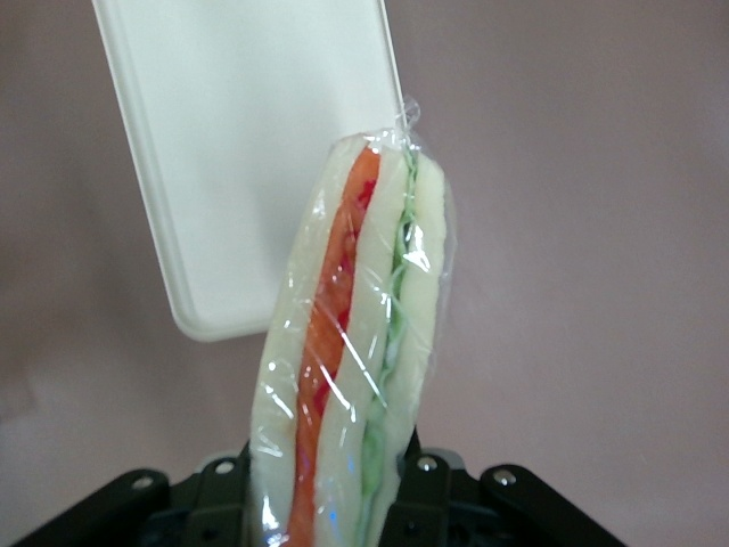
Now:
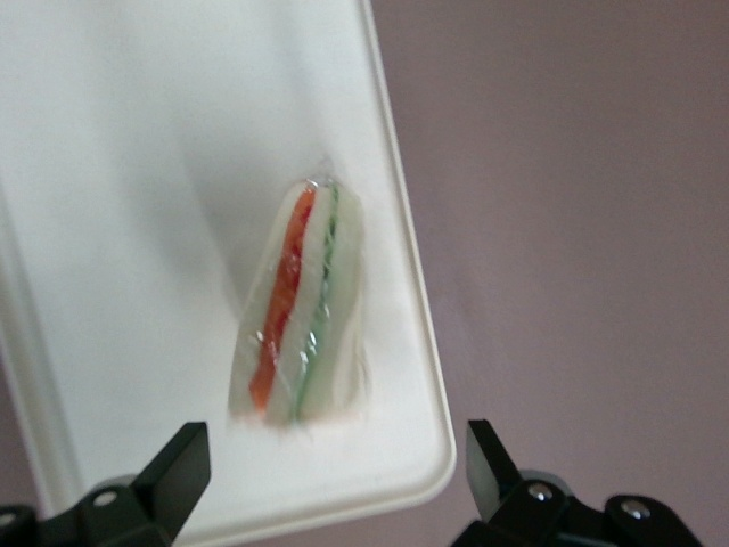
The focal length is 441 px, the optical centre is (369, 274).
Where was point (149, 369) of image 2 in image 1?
[231, 208]
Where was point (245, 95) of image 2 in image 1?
[292, 22]
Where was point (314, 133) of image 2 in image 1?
[338, 46]
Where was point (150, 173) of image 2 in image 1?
[232, 77]
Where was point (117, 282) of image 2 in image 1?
[211, 149]
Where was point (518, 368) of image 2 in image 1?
[479, 210]
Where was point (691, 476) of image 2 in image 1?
[608, 292]
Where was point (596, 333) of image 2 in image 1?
[536, 185]
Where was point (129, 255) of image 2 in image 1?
[218, 132]
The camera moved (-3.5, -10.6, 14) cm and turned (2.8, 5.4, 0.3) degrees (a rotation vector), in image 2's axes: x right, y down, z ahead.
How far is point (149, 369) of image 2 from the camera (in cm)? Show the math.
In image 1: (231, 208)
Lens distortion: small
With the camera's turn undone = (231, 208) rotated by (-2.8, -5.4, -0.3) degrees = (185, 229)
Disparity in y = 229 - 369 = -140 px
Pixels from centre = 229 - 274 = -45 px
Depth = (focal length * move down - pixels from centre * move ahead) / disparity = (441 * (-10.6) - (-45) * 14) / (-140) = (-4674.6 - (-630)) / (-140) = -4044.6 / (-140) = 28.9 cm
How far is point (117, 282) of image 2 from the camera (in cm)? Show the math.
In image 1: (211, 149)
Lens distortion: small
With the camera's turn undone = (211, 149) rotated by (-2.8, -5.4, -0.3) degrees = (164, 169)
Disparity in y = 169 - 282 = -113 px
Pixels from centre = 169 - 274 = -105 px
Depth = (focal length * move down - pixels from centre * move ahead) / disparity = (441 * (-10.6) - (-105) * 14) / (-113) = (-4674.6 - (-1470)) / (-113) = -3204.6 / (-113) = 28.4 cm
